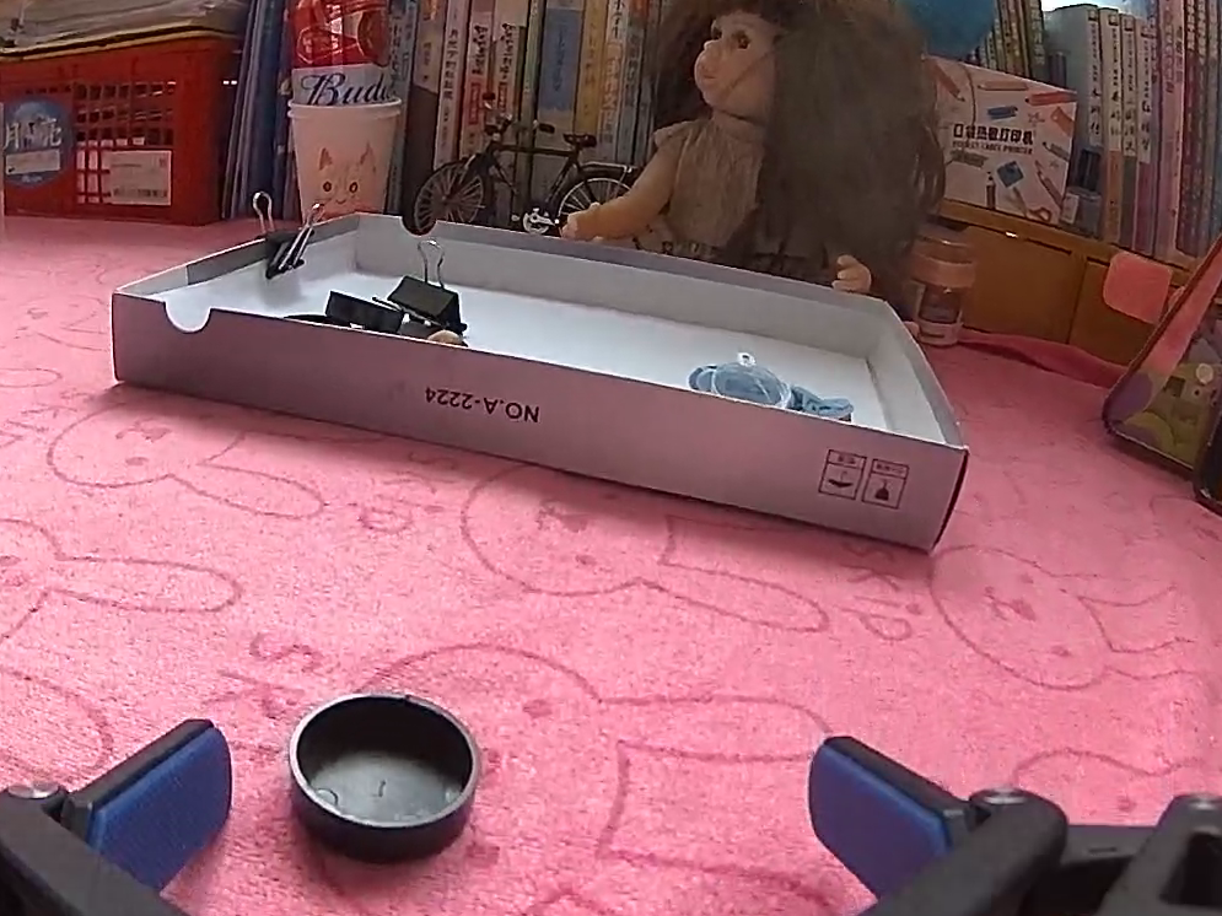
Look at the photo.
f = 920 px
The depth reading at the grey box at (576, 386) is 27.6 cm.
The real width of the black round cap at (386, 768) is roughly 3.3 cm.
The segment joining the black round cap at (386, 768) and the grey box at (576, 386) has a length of 14.8 cm.
